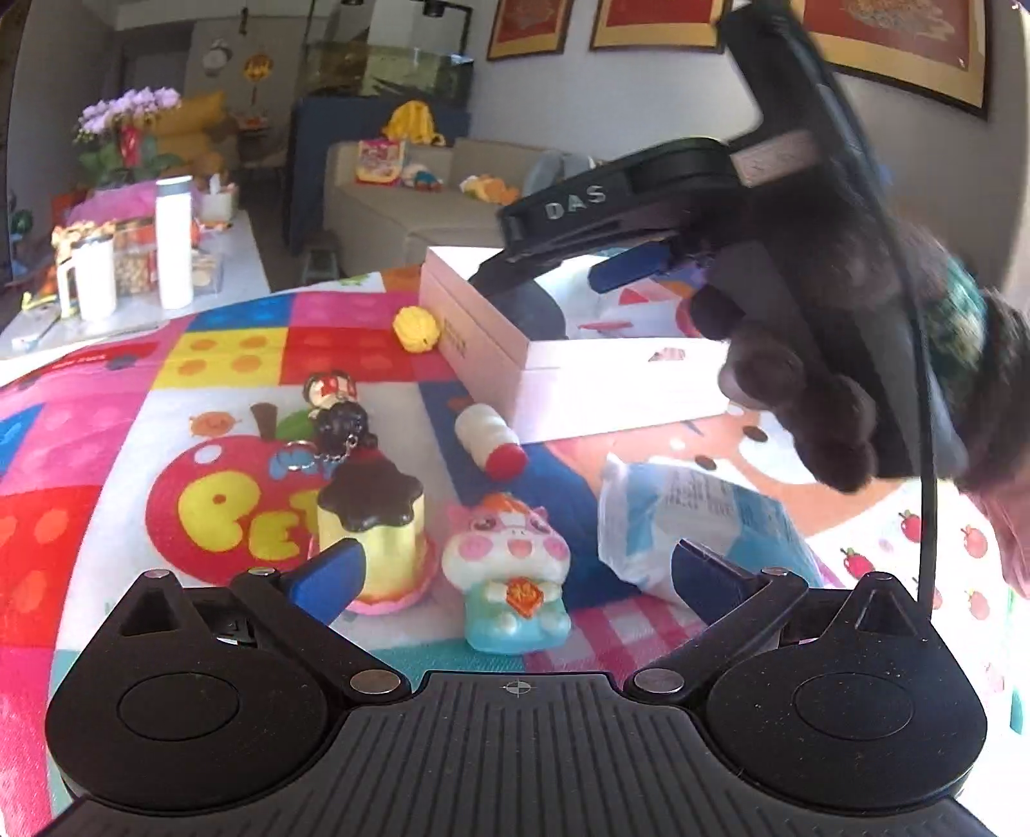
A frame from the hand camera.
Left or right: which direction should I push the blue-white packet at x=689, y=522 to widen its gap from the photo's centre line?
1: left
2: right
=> 2
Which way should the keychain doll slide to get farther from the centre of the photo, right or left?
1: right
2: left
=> 2
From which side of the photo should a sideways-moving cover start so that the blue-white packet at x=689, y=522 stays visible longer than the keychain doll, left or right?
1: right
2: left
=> 2
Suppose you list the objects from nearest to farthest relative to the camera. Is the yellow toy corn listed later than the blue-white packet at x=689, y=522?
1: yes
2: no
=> 1
